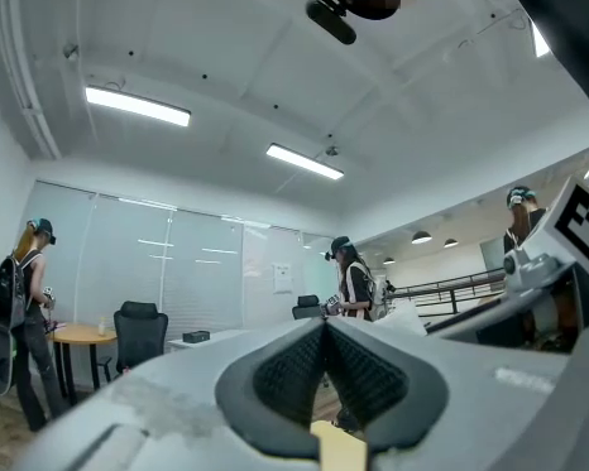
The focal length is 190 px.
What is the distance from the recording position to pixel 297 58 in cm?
169.1

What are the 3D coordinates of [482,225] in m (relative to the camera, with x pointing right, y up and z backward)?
(5.050, 0.178, -3.741)

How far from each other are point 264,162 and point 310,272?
2.10 metres

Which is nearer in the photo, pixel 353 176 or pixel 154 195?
pixel 154 195

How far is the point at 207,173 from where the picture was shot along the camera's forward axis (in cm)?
277.1

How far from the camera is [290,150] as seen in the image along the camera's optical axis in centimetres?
208.0

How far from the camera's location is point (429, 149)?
7.869 feet

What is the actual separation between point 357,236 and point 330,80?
2712 millimetres

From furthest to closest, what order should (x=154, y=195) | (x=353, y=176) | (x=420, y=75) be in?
(x=353, y=176) → (x=154, y=195) → (x=420, y=75)

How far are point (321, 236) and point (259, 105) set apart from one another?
249.1cm

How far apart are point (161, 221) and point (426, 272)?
6704mm

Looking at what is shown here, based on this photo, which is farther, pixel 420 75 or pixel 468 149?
pixel 468 149

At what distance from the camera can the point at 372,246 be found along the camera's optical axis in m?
5.82

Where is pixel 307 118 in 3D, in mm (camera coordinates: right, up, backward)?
(166, 1750, -2528)

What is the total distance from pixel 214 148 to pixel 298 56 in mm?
1918

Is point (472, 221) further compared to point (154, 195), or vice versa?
point (472, 221)

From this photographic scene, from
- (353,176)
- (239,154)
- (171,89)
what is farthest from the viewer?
(353,176)

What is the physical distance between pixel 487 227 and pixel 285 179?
5.40 m

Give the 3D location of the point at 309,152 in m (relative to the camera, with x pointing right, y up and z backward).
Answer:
(0.224, 1.389, -2.981)

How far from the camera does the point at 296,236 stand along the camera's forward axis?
10.951ft

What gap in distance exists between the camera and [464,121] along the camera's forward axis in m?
1.87

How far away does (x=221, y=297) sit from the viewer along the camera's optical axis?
2.41 meters

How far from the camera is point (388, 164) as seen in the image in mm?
3067
